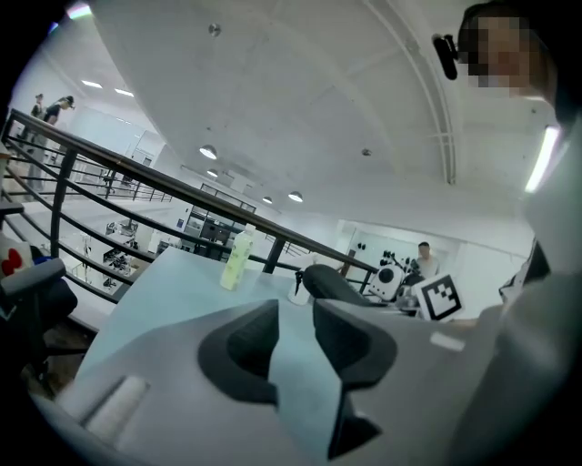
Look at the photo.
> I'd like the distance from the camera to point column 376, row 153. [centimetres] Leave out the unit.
282.4
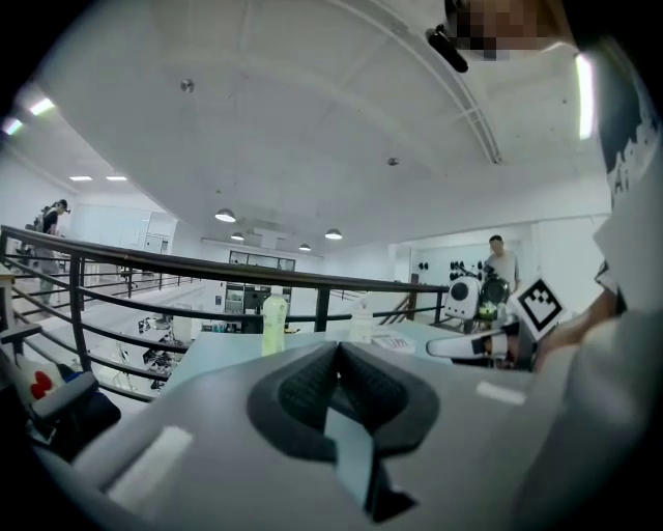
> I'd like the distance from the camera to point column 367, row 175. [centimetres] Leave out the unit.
354.6
